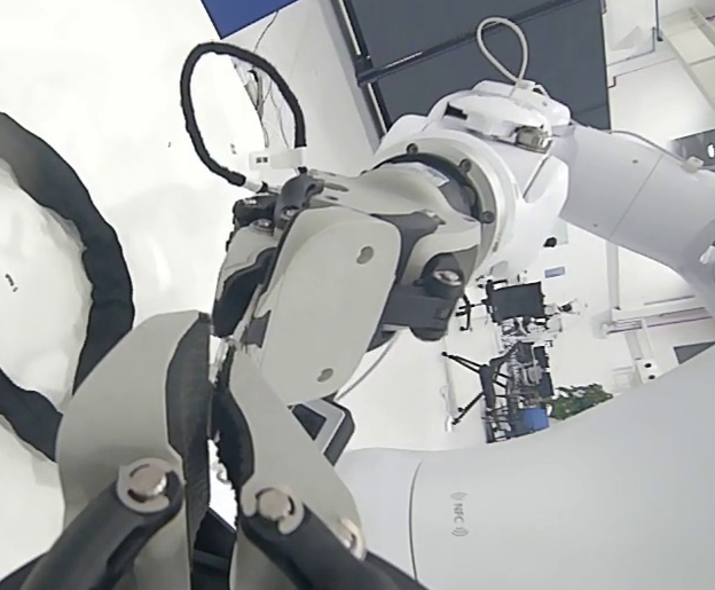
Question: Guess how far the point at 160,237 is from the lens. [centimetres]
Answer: 48.1cm.

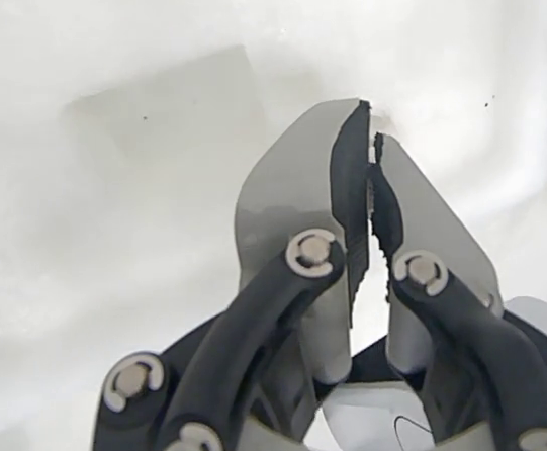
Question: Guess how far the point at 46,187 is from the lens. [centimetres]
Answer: 17.4cm.

